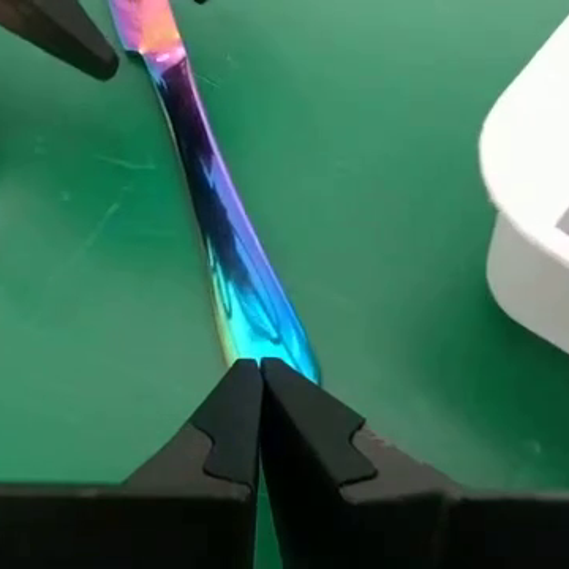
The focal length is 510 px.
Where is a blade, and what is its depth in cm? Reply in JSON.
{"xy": [146, 45], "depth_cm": 16.4}
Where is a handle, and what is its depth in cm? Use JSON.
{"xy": [261, 331], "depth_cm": 12.0}
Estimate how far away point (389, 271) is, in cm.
12.1
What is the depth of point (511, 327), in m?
0.110
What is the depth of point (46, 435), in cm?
12.2
